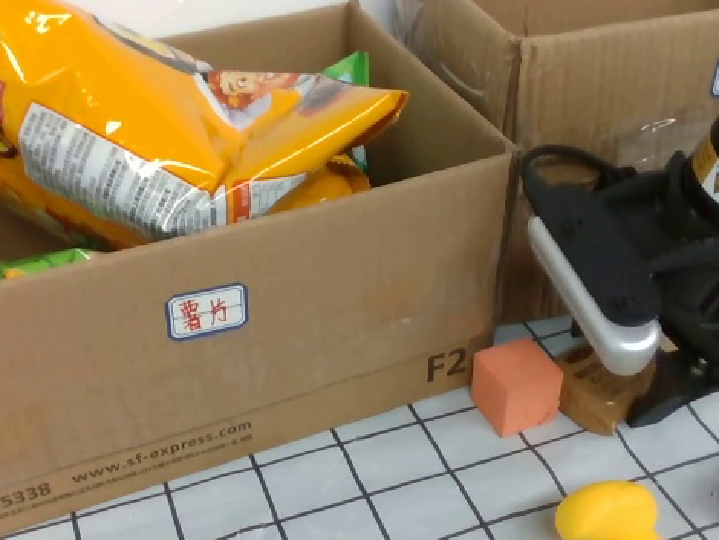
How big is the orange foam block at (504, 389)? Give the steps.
Actual size ≈ 5.0 cm
Edges: (474, 400), (560, 371)
Apparent size = √((560 - 474)² + (400 - 371)²) = 91 px
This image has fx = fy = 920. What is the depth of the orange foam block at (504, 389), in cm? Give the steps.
Depth = focal length × actual size / apparent size = 920 × 5.0 / 91 = 50.5 cm
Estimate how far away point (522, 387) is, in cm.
50.1
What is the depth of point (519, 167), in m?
0.462
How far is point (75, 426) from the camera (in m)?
0.427
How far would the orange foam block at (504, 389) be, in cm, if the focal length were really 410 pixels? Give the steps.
Depth = focal length × actual size / apparent size = 410 × 5.0 / 91 = 22.5 cm
